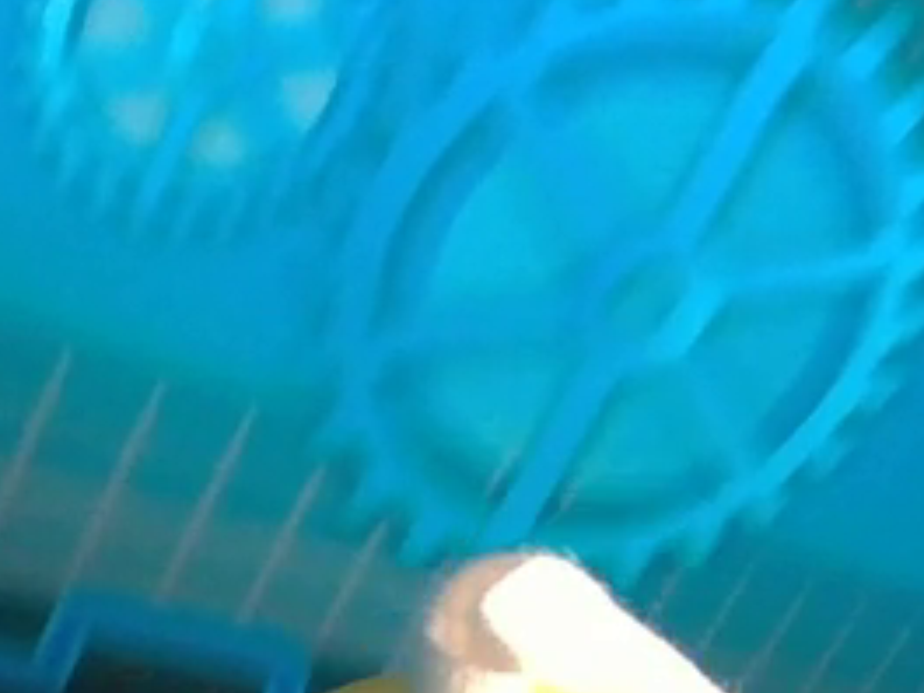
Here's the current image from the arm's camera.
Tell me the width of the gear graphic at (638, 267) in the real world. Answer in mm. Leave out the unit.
281

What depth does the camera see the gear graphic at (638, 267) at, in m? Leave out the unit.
0.548

